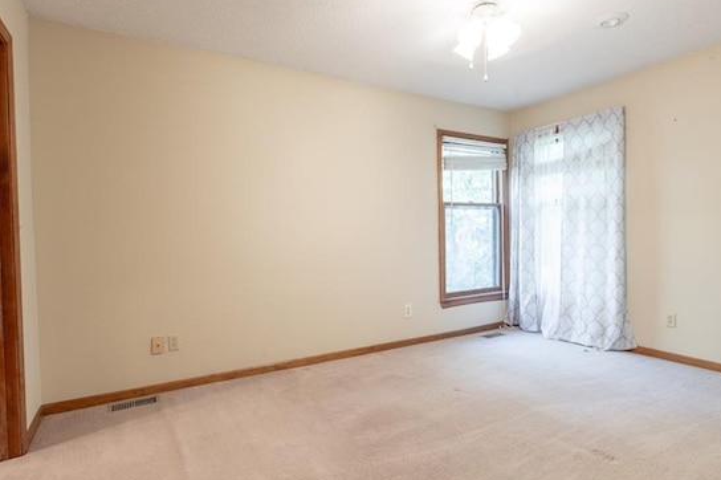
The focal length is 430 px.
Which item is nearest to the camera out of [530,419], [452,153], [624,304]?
[530,419]

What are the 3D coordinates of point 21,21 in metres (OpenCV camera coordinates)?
(-1.92, -1.24, 2.53)

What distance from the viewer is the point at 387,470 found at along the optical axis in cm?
190

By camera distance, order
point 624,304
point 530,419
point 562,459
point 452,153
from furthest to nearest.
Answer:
1. point 452,153
2. point 624,304
3. point 530,419
4. point 562,459

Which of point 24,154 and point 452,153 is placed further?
point 452,153

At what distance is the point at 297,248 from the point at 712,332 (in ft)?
10.8

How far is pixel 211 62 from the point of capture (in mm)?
3180

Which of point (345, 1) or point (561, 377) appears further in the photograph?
point (561, 377)

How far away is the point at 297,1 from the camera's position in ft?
8.25

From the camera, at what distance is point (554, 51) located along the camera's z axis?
3.15m

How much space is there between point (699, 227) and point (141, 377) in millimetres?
4244

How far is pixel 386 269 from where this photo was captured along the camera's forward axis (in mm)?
3961

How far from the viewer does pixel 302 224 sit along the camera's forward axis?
11.6ft

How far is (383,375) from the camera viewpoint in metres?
3.21

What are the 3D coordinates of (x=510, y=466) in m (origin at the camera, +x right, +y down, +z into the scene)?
(0.69, 1.04, 1.90)

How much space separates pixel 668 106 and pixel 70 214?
4.46 meters

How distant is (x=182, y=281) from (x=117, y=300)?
1.33 feet

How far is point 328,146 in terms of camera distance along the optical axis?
3654 mm

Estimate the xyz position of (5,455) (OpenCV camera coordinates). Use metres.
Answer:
(-1.70, 1.04, 2.11)

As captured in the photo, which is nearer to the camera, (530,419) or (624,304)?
(530,419)

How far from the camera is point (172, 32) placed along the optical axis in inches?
114

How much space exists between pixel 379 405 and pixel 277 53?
259 centimetres

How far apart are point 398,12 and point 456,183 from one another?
2.14 metres
